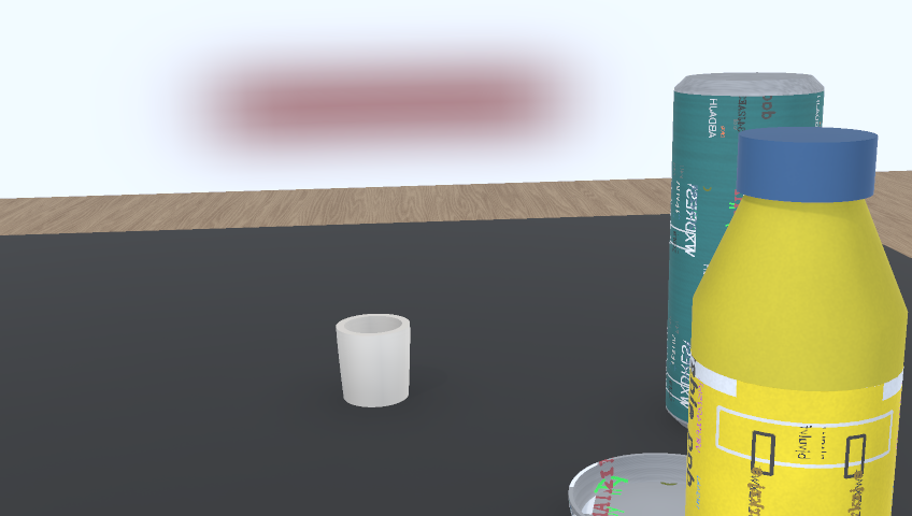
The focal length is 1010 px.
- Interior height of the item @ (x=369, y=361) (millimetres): 26 millimeters
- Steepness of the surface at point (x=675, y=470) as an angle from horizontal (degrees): 74°
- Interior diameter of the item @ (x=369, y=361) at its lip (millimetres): 25 millimeters
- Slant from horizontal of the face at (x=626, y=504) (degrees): 0°
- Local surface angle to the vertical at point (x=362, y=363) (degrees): 3°
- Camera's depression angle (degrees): 14°
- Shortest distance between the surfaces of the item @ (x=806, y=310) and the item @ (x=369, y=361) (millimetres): 174 millimeters
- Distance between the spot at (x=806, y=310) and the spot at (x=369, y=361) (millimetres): 229 millimeters
